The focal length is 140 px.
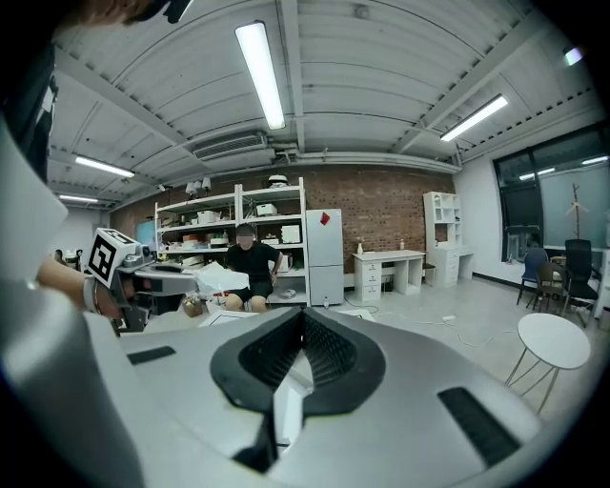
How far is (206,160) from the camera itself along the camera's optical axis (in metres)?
2.123

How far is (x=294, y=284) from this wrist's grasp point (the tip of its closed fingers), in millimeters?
2717

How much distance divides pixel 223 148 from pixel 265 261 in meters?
1.966

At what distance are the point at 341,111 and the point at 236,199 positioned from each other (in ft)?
6.722

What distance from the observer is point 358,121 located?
1.836 meters

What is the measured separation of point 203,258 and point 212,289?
288.3 cm

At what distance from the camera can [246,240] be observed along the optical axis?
5.236 feet

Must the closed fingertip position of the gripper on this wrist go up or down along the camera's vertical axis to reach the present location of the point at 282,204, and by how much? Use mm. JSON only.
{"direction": "up", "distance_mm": 727}

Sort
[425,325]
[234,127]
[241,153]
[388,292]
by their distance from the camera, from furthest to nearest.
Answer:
[388,292] > [241,153] > [234,127] > [425,325]

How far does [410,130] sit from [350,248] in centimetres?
248.1

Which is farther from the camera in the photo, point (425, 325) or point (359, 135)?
point (359, 135)

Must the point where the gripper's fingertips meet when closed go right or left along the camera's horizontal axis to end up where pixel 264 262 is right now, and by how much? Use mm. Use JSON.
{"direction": "left", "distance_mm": 483}

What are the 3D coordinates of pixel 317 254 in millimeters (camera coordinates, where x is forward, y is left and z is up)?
(2129, -205, -228)

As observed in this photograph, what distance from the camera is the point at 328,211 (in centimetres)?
209.1

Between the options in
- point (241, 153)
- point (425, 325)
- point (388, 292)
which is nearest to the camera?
point (425, 325)

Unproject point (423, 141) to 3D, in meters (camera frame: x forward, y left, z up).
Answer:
(2.054, -2.402, 1.975)

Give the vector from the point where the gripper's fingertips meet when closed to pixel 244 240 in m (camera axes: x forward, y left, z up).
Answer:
(1.484, 0.681, 0.042)

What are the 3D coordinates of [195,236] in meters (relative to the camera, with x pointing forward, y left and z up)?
(2.252, 1.959, 0.051)

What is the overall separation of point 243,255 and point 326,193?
6.207 ft

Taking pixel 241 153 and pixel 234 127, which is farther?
pixel 241 153

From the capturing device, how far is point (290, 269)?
227.6 cm

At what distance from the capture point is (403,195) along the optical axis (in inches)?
104.46

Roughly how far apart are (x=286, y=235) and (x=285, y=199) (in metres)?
0.887

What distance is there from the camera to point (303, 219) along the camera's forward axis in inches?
80.75

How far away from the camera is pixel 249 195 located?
7.177 feet

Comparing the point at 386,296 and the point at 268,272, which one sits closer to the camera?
the point at 268,272

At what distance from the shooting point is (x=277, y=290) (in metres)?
2.510
